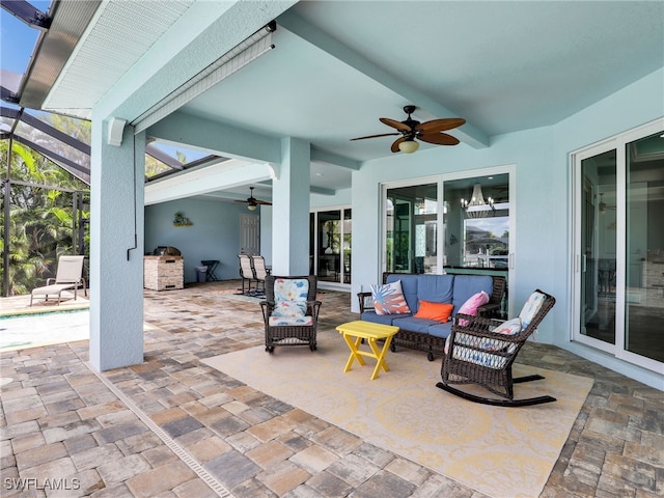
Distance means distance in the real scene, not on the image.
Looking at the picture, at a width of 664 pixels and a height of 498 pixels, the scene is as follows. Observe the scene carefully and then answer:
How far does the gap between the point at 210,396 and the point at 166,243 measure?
31.6 feet

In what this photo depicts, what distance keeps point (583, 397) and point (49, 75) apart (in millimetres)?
5252

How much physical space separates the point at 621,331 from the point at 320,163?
4.87 meters

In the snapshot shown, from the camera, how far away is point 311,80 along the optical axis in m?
3.38

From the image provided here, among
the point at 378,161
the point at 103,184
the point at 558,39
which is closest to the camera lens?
the point at 558,39

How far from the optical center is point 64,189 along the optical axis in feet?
28.8

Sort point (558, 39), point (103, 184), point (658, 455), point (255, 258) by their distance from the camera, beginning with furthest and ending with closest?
point (255, 258) > point (103, 184) > point (558, 39) > point (658, 455)

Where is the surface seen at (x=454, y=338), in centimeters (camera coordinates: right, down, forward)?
(105, 77, 309)

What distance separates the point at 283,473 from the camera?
1.98 meters

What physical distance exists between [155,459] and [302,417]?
0.97m

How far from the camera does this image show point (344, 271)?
10.4 m

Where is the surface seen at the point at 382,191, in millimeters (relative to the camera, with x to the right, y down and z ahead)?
(927, -1061, 6664)

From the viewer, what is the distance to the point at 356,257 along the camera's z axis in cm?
685

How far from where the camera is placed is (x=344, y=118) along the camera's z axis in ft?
14.6

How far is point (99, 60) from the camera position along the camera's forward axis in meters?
2.84

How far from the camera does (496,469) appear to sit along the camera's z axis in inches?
80.2

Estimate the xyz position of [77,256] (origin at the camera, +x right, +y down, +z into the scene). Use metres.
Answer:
(-5.60, 0.17, 7.95)

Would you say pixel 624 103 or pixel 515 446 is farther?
pixel 624 103

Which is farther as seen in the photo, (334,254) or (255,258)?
(334,254)

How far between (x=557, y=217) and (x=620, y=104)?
145cm

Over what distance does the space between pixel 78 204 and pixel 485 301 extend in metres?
9.77

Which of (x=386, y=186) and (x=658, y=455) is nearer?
(x=658, y=455)

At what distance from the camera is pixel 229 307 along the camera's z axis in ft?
23.9
